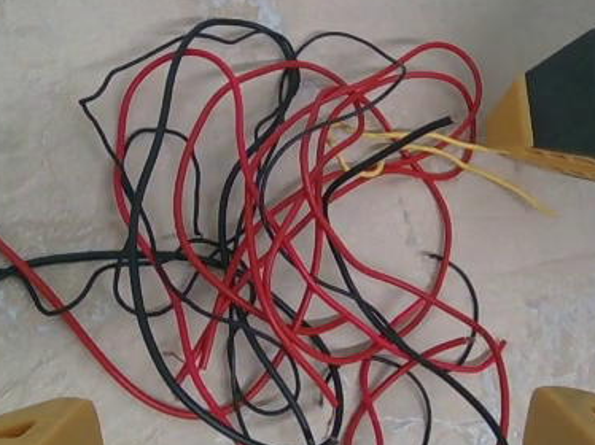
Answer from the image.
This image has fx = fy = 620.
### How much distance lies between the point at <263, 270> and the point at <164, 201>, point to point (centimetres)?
5.4 cm

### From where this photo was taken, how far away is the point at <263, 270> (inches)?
9.6 in

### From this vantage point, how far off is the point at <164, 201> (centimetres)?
26.1 cm

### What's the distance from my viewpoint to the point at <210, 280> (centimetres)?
24.1 cm

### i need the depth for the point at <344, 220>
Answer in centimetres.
29.4 cm

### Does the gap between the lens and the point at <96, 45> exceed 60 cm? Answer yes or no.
no

